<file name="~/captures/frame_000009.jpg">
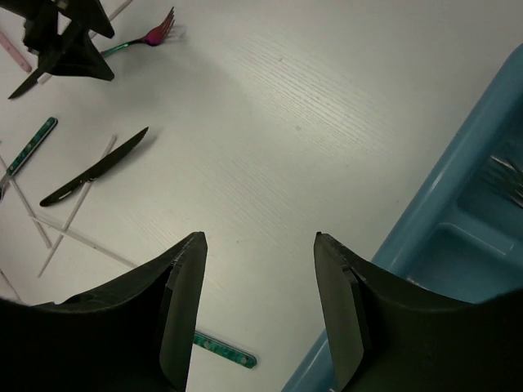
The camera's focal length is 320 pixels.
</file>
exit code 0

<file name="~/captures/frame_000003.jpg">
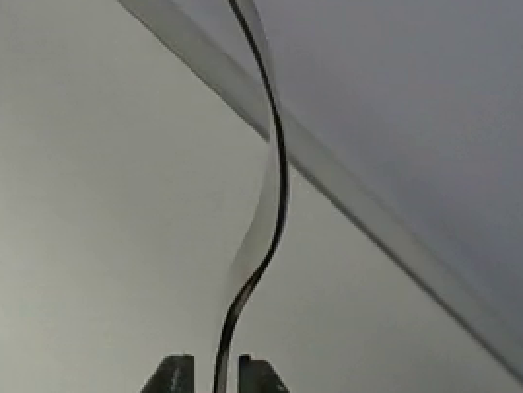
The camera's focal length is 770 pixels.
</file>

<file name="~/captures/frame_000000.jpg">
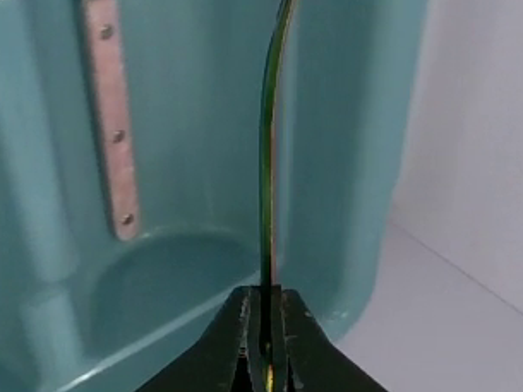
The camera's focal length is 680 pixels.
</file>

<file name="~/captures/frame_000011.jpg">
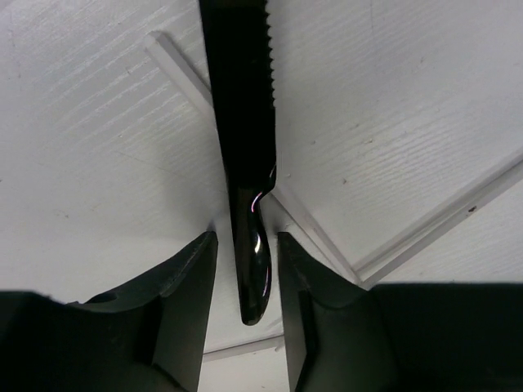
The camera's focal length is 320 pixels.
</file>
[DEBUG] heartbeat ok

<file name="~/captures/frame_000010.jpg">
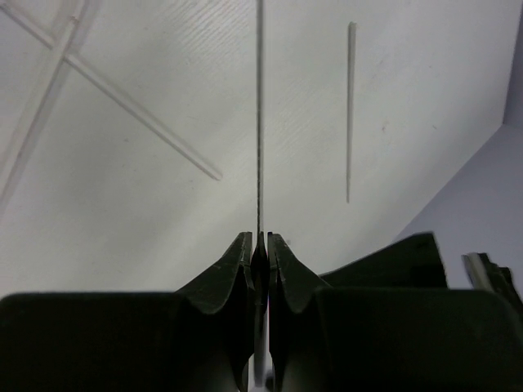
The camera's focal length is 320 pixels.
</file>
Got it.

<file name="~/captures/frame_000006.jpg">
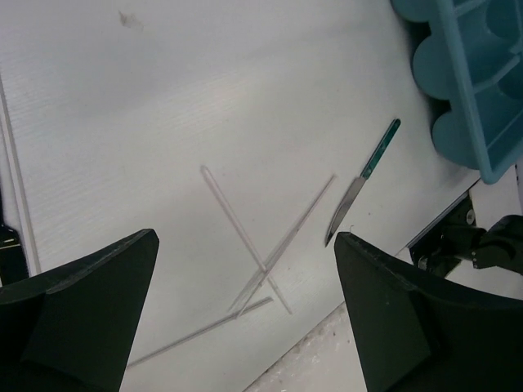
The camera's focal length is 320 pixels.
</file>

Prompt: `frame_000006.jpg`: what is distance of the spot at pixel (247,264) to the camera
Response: Roughly 39.2 cm.

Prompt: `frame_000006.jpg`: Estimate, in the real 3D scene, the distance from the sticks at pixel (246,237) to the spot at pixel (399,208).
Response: Roughly 28.5 cm.

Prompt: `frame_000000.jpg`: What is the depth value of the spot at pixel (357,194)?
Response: Roughly 27.1 cm.

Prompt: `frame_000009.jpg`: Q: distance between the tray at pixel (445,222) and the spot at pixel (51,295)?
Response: Roughly 49.0 cm.

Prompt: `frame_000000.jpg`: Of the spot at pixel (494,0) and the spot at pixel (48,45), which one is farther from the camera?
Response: The spot at pixel (494,0).

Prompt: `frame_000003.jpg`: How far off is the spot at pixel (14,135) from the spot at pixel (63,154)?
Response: Roughly 2.9 cm.

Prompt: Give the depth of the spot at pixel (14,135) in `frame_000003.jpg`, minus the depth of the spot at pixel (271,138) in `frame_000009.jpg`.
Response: 7.3 cm.

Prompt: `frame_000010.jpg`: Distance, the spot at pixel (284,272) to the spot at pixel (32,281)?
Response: Roughly 23.5 cm.

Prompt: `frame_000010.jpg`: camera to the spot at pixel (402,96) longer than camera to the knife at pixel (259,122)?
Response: Yes.

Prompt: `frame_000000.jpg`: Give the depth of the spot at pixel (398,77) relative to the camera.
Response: Roughly 24.2 cm.

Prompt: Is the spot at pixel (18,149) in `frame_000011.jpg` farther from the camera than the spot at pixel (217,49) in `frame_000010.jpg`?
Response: No.

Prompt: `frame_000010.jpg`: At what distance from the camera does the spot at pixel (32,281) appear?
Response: Roughly 24.0 cm.

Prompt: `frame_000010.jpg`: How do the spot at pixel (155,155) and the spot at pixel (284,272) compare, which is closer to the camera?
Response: The spot at pixel (284,272).

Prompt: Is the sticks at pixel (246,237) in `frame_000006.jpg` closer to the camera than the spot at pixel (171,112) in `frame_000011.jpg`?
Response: No.

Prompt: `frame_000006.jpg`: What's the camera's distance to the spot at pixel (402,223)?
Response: Roughly 53.3 cm.

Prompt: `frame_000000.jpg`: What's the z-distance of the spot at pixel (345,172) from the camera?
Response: Roughly 26.8 cm.

